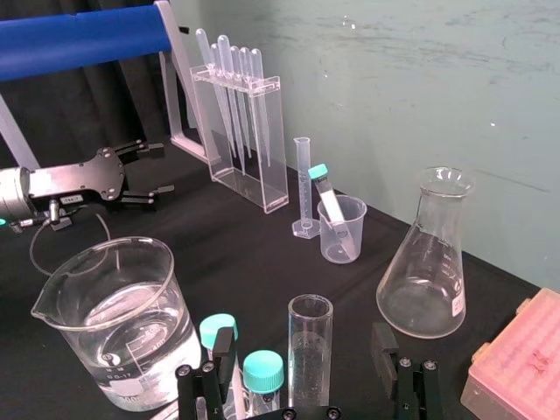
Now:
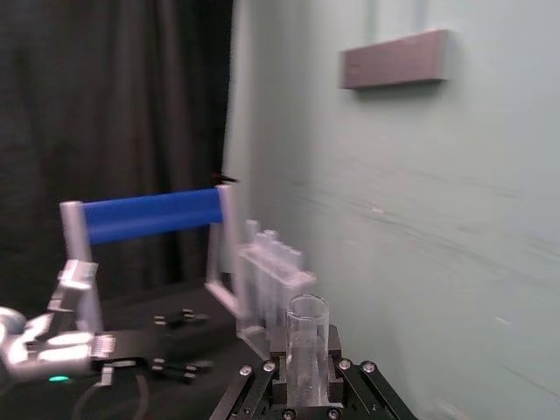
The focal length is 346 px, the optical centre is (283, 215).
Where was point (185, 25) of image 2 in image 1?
out of view
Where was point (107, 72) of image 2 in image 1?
out of view
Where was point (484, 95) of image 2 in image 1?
out of view
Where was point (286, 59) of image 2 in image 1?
out of view
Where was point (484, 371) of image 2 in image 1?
[522, 195]
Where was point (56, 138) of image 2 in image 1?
out of view
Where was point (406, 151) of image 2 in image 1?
out of view
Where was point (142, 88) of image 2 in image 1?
out of view
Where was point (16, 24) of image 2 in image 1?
out of view
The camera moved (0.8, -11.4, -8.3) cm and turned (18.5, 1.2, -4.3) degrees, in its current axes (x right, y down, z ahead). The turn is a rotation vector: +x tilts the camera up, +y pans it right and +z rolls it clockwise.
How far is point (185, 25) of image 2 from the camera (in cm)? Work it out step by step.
In image 1: out of view, so can't triangulate
Depth by eye ~ 110.3 cm
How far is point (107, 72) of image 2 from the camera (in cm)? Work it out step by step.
In image 1: out of view, so can't triangulate
Depth by eye ~ 104.6 cm
